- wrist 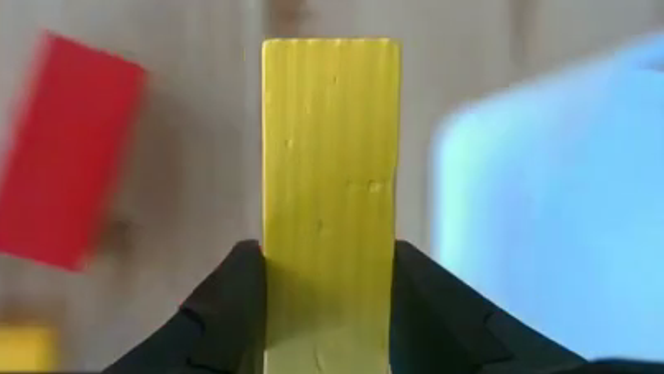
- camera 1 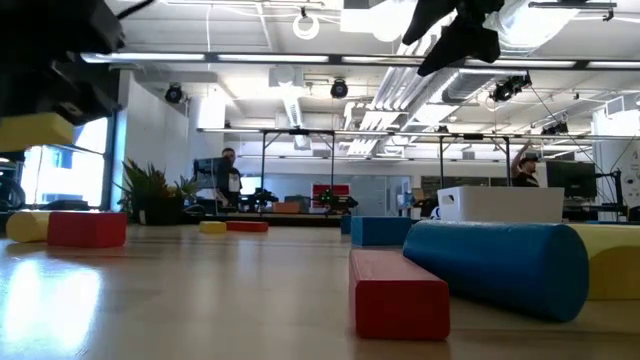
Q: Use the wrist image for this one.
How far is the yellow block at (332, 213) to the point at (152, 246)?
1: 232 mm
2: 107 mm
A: 2
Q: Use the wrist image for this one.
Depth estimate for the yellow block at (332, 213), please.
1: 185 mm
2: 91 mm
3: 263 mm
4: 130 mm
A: 2
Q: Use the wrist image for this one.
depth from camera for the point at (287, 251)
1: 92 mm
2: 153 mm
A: 1
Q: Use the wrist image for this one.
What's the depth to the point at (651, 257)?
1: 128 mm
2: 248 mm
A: 2
